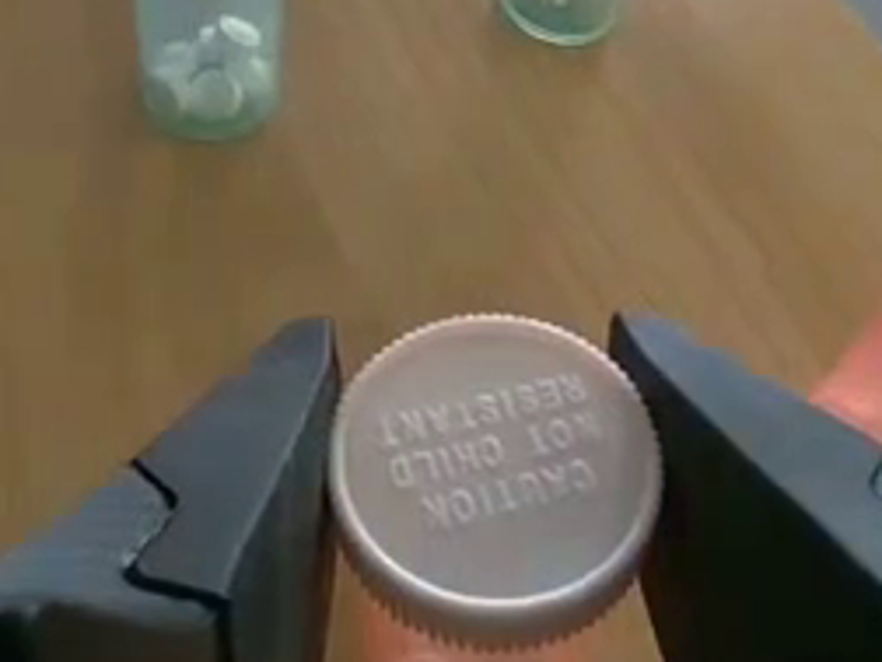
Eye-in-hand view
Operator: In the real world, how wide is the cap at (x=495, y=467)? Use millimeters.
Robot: 25 mm
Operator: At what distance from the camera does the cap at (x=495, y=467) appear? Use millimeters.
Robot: 85 mm
